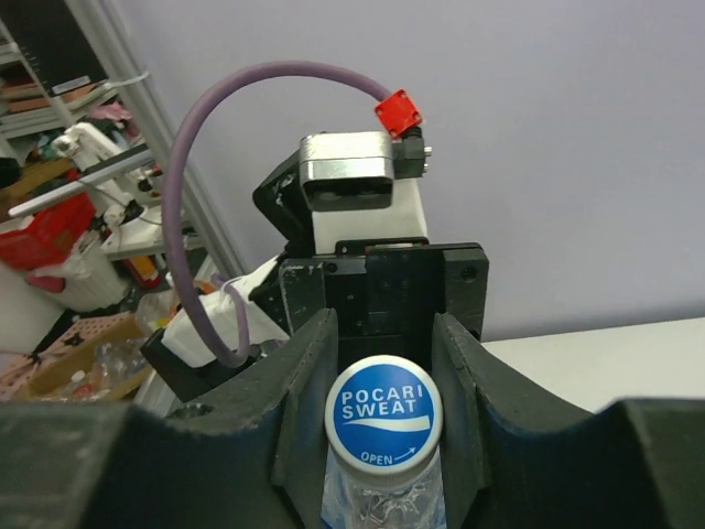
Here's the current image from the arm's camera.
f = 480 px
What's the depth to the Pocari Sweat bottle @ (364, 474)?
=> 11.0 centimeters
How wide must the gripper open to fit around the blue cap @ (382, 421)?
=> 2.8 centimeters
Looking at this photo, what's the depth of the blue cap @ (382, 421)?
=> 11.4 centimeters
